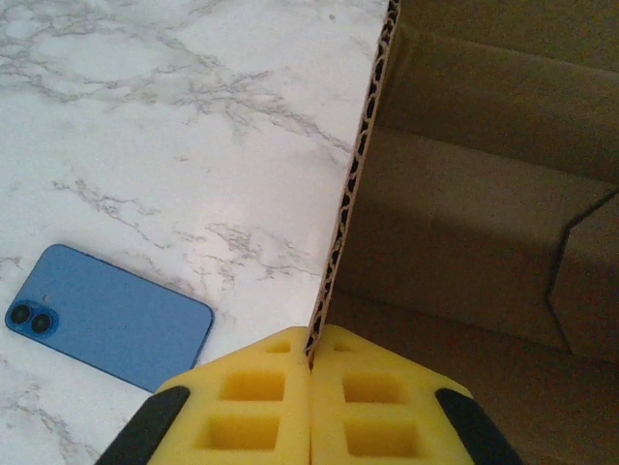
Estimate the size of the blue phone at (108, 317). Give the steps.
Actual size ≈ 14.6 cm
Edge pixels: (25, 281), (196, 356)
Apparent size = √((196 − 25)² + (356 − 281)²) = 187 px
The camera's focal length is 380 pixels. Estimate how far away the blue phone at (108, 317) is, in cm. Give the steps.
Depth = focal length × actual size ÷ apparent size = 380 × 14.6 ÷ 187 = 29.7 cm
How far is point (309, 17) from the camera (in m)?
0.377
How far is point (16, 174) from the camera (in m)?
0.323
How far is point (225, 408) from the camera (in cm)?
5.9
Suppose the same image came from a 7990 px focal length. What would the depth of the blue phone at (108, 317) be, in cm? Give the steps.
Depth = focal length × actual size ÷ apparent size = 7990 × 14.6 ÷ 187 = 623.8 cm
